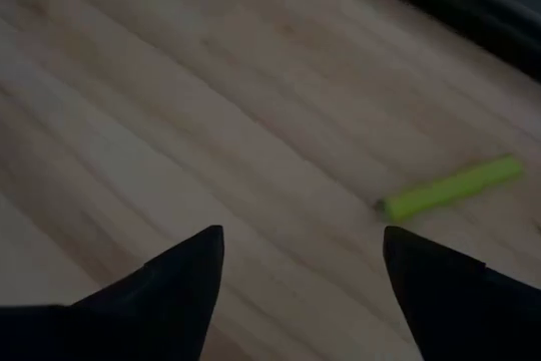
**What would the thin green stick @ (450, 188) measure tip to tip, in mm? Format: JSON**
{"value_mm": 91}

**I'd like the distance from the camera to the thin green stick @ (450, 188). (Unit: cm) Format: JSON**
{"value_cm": 19.1}

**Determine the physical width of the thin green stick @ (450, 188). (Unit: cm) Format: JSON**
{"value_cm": 1.5}

